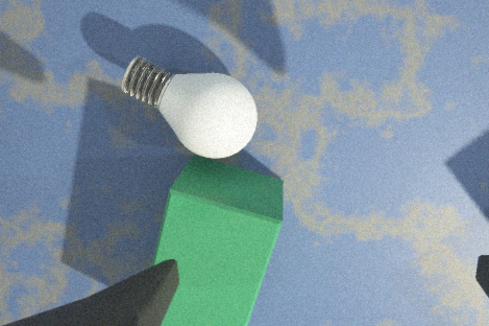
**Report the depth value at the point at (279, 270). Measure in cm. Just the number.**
22.9

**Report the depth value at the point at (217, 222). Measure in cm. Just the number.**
16.4

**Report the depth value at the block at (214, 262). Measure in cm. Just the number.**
17.1

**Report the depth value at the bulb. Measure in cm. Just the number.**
16.4

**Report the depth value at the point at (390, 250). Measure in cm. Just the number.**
22.6

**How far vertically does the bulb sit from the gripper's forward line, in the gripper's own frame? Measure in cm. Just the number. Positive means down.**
-4.8

